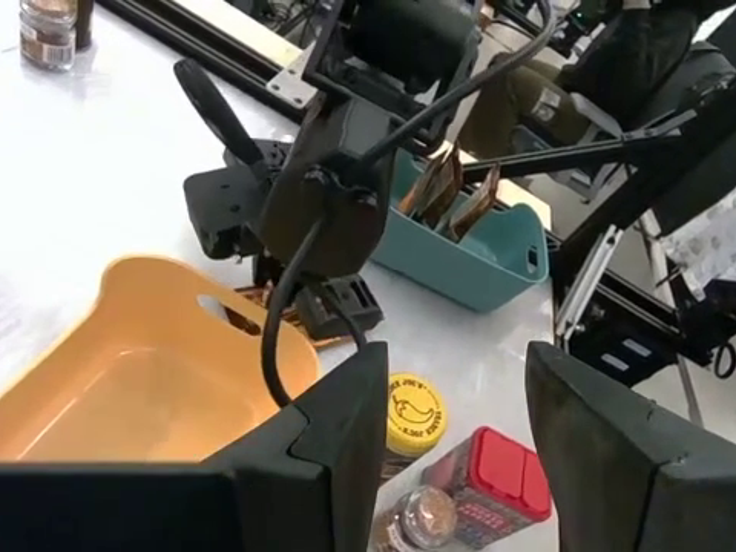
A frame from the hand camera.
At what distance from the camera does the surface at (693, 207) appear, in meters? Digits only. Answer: 2.812
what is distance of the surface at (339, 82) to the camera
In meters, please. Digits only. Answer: 0.253
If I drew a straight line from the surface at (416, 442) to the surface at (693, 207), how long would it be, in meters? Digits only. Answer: 3.228
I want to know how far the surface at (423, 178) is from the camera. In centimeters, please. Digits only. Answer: 49.8
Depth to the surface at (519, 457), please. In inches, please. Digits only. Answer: 13.4
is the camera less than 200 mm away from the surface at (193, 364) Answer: No.
